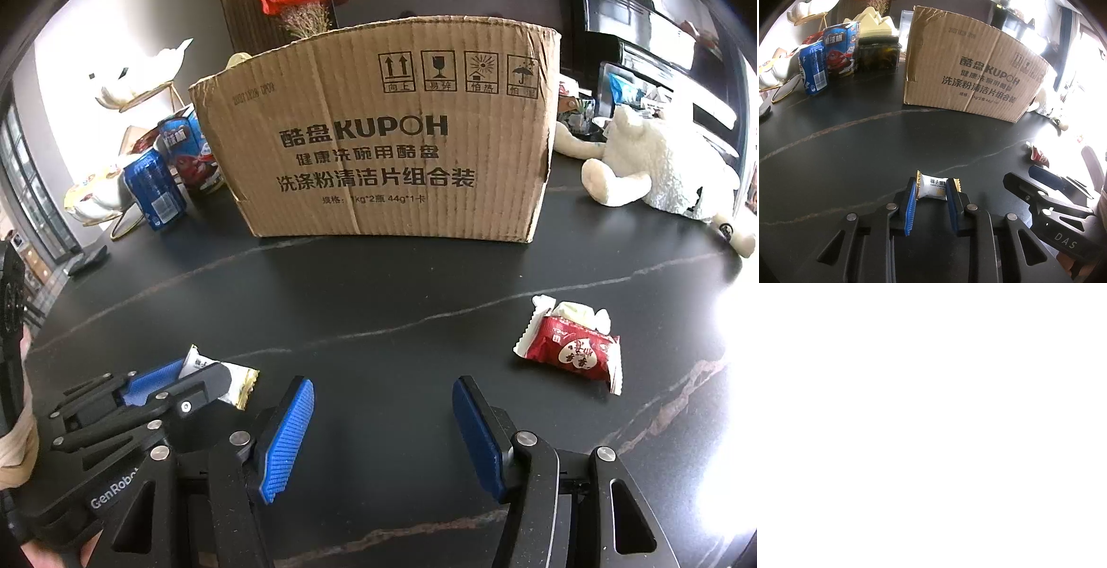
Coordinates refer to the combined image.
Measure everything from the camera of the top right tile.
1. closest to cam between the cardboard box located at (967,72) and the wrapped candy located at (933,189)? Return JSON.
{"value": "wrapped candy"}
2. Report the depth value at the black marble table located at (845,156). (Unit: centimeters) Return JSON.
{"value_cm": 12.9}
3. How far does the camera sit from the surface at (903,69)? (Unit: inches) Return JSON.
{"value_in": 11.4}
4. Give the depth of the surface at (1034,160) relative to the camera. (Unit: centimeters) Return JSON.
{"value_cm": 17.7}
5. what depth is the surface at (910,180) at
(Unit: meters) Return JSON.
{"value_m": 0.110}
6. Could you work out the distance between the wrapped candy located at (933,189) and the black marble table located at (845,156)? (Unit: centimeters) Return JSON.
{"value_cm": 10.4}
